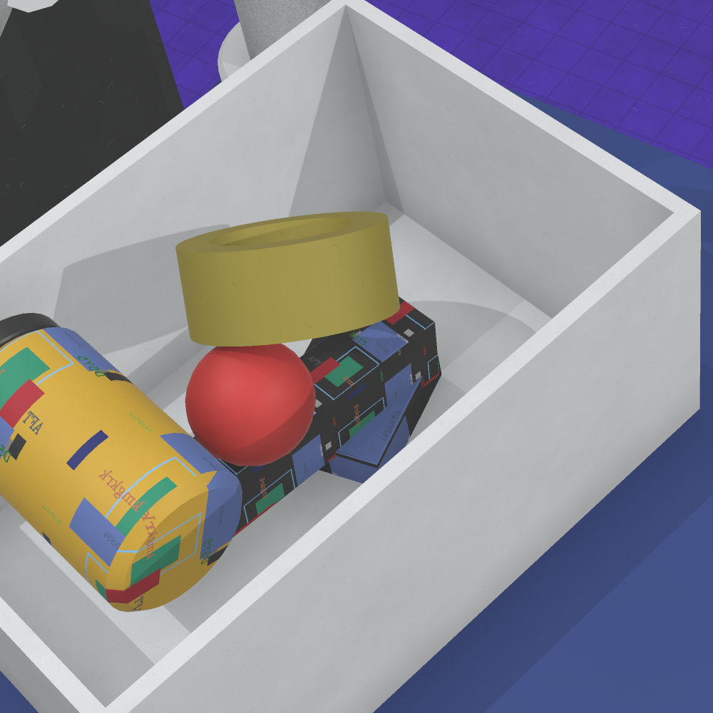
In camera coordinates, the point at <513, 495> has a depth of 893 millimeters.
Seen from the camera, the point at <399, 79> lies at a depth of 1002 millimeters.
Looking through the camera, the point at <606, 436> is about 932 millimeters away.
In this image, the depth of the point at <340, 167> is roughly 1073 millimeters.
The distance from the camera to the point at <423, 381> is 1008 millimeters.
